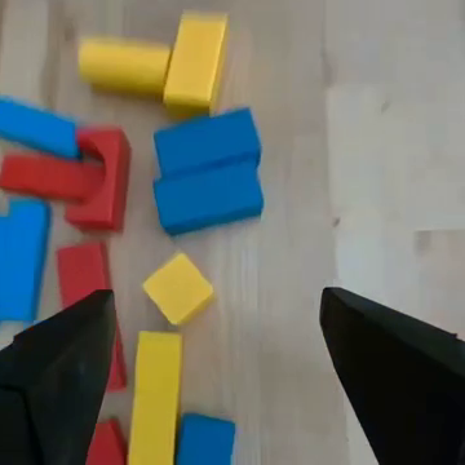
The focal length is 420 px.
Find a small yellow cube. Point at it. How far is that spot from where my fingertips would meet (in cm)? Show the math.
Where the fingertips would meet: at (220, 306), depth ≈ 10.9 cm
Small yellow cube: at (178, 287), depth ≈ 23.0 cm
Ahead = object depth - fingertip depth = 23.0 - 10.9 = 12.1 cm
Right of the fingertips ≈ -1.1 cm
Down from the fingertips ≈ 1.0 cm
Total distance = √(ahead² + right² + down²) = √(12.1² + (-1.1)² + 1.0²) = 12.2 cm
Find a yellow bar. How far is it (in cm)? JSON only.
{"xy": [155, 377], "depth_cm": 23.6}
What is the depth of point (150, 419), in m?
0.231
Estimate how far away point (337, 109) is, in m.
0.271
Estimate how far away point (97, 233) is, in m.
0.271
